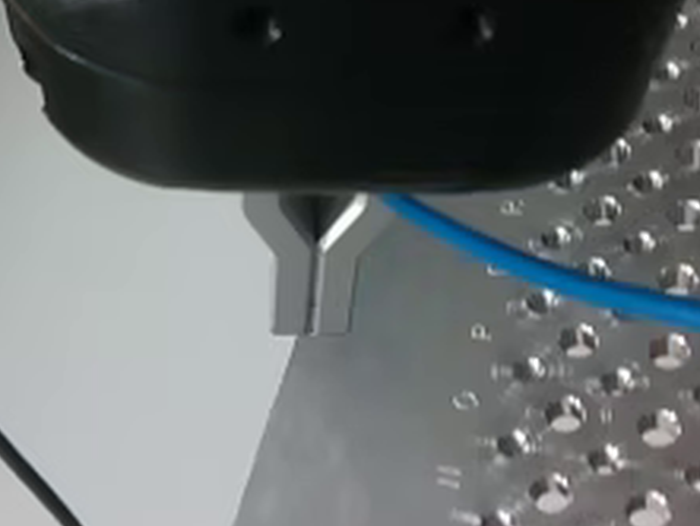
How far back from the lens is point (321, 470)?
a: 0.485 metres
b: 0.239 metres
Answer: b
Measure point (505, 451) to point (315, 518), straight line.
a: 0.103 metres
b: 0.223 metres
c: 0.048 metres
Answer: c
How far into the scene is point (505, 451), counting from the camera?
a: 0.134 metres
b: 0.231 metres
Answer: b
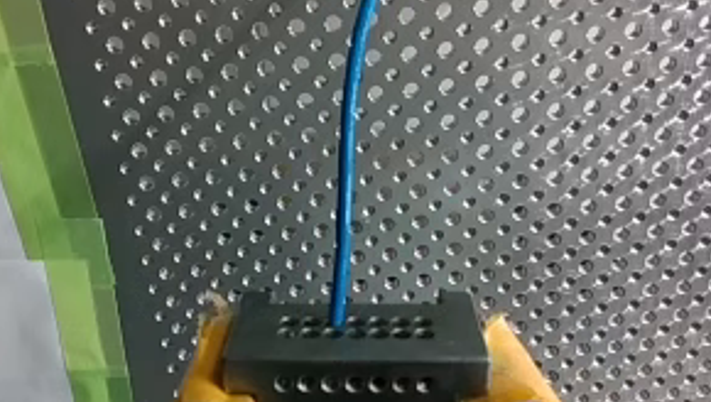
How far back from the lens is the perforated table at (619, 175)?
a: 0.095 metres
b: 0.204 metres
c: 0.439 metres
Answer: c
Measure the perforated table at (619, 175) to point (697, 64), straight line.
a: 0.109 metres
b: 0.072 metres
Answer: b
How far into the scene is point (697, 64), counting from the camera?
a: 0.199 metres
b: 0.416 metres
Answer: b
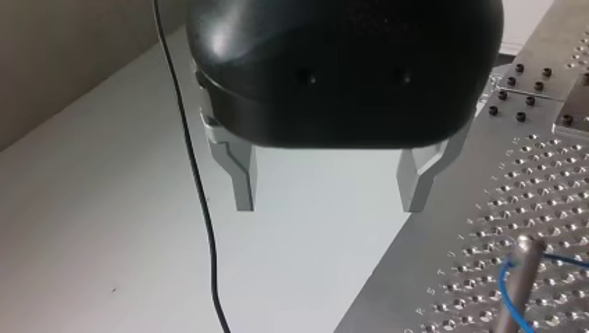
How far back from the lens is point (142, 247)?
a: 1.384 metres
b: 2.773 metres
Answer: a
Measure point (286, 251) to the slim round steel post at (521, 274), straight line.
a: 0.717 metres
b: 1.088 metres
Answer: b
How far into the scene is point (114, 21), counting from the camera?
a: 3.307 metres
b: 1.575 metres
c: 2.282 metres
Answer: c
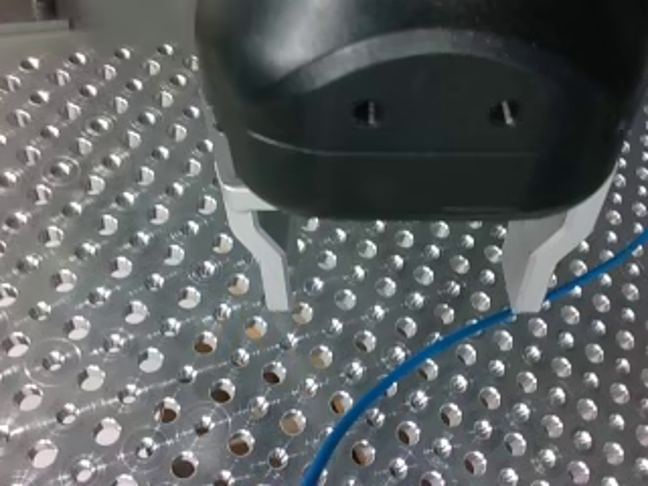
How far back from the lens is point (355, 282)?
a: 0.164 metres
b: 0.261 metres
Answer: b
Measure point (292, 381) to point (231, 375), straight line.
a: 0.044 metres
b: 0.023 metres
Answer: b
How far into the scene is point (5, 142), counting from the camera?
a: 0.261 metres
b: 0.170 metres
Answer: a
